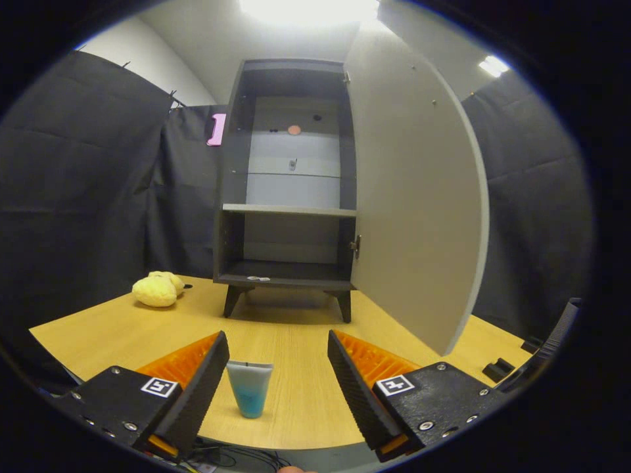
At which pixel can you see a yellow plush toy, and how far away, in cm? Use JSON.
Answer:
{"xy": [158, 290], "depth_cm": 44.8}

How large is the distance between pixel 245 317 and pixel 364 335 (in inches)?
12.10

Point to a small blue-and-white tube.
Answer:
[250,387]

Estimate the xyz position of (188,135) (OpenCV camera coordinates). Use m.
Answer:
(-0.744, -0.736, 1.024)

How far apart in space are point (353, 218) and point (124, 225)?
994 mm

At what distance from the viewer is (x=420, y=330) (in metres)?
0.22

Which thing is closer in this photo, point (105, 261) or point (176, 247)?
point (105, 261)

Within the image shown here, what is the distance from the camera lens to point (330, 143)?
77.5 cm

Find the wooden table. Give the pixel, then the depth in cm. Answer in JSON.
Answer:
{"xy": [289, 328], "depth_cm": 47.0}

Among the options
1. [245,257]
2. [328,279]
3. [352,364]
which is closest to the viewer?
[352,364]

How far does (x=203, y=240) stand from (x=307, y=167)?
622 mm

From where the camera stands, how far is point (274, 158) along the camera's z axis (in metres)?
0.75

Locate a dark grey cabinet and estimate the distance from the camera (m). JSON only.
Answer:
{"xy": [286, 177], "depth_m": 0.758}

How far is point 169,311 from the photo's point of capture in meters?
0.45

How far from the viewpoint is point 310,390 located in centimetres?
25.6

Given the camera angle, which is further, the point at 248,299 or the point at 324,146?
the point at 324,146

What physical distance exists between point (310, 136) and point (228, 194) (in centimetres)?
45.6

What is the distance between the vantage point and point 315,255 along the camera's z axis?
0.74 m

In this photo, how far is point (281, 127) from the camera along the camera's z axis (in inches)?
29.51

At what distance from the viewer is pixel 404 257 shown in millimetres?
296

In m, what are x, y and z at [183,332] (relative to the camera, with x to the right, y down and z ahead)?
(-0.284, 0.244, 0.364)
